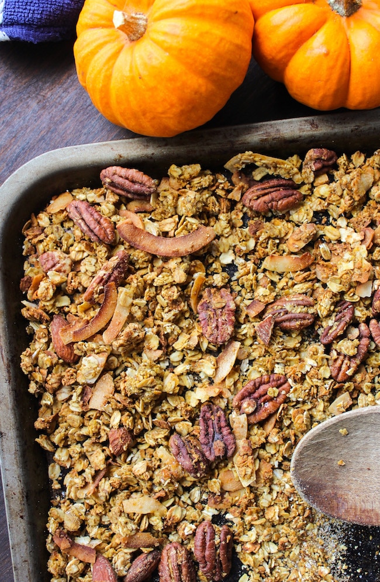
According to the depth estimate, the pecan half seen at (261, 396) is 44 cm from the camera.
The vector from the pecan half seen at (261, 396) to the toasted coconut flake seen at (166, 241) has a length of 9 cm.
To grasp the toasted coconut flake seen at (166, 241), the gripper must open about 1 cm.
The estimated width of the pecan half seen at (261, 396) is 2 cm.
